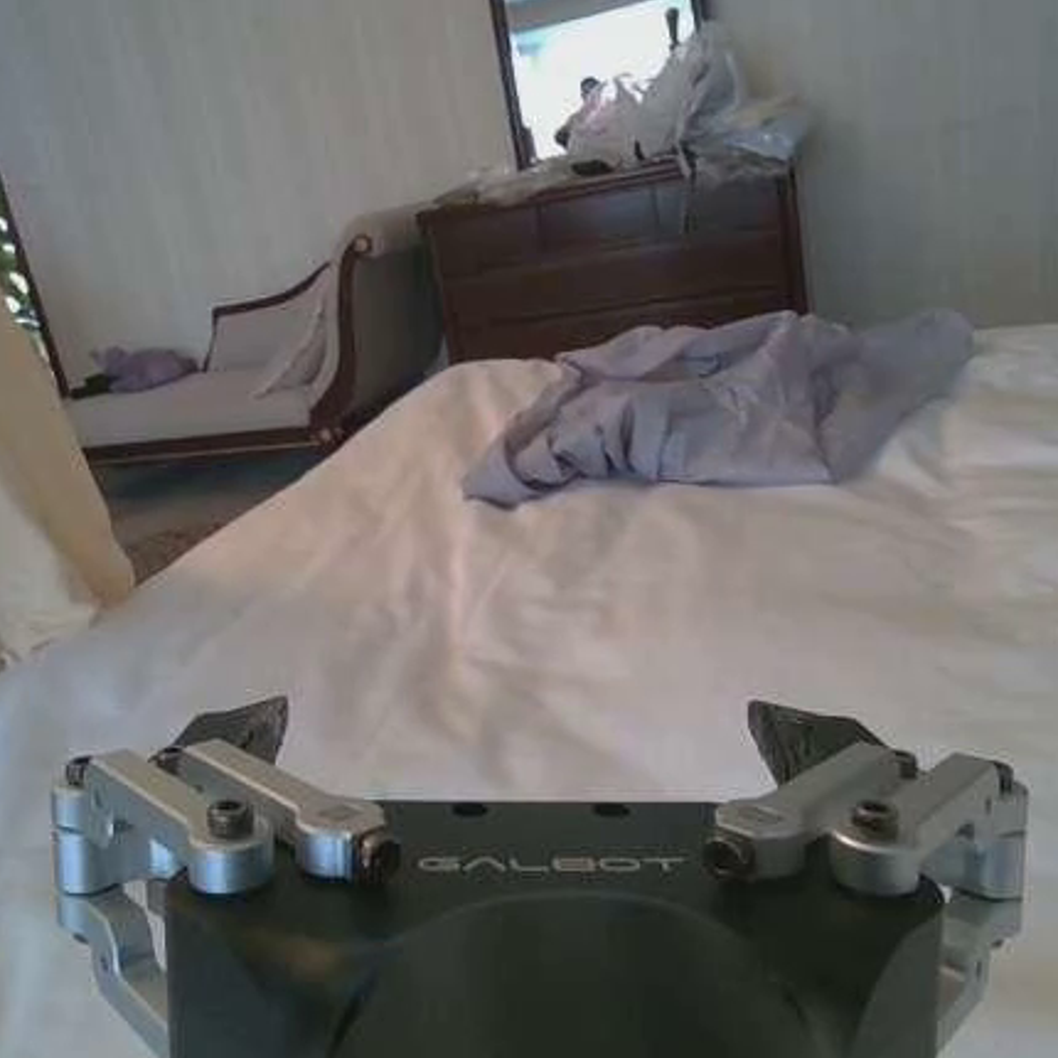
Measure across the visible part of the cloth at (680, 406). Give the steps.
Real span ≈ 50.7 cm
Edges: (512, 419), (947, 387)
Span in pixels = √((947 − 512)² + (419 − 387)²) = 436 px
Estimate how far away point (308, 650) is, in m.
0.746
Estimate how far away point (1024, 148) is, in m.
2.871
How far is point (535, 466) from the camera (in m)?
0.994
